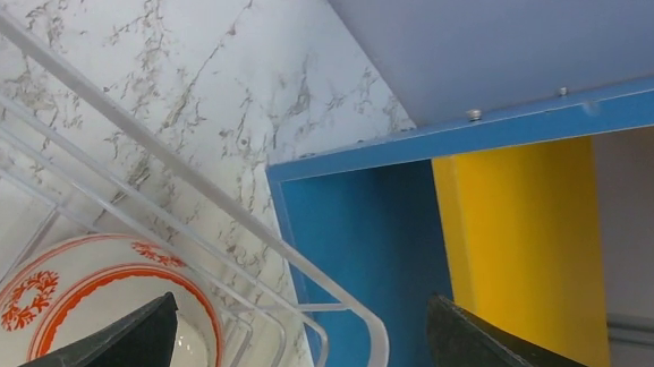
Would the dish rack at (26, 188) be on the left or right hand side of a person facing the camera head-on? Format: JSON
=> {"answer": "right"}
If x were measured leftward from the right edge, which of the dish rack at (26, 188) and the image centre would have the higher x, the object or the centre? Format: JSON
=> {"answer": "the object"}
